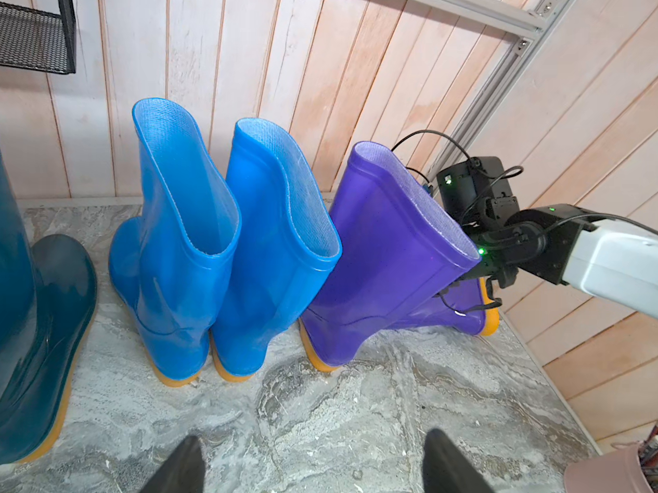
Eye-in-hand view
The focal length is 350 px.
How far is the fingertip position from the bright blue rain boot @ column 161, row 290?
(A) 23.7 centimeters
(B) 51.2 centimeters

(A) 23.7 centimeters

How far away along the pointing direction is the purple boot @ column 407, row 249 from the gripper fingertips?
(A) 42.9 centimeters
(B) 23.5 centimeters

(B) 23.5 centimeters

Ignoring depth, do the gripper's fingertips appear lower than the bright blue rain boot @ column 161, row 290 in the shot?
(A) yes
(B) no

(A) yes

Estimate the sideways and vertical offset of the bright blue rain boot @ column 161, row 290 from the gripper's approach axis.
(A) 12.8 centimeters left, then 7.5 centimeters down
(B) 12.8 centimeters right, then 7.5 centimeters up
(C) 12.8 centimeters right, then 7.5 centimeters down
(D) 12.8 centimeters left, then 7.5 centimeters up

(A) 12.8 centimeters left, then 7.5 centimeters down

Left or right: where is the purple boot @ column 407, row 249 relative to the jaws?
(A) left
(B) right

(B) right

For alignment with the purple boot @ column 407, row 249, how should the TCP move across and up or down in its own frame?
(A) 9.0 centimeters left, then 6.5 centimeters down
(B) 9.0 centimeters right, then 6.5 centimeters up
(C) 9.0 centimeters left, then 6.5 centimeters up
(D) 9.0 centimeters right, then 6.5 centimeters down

(D) 9.0 centimeters right, then 6.5 centimeters down

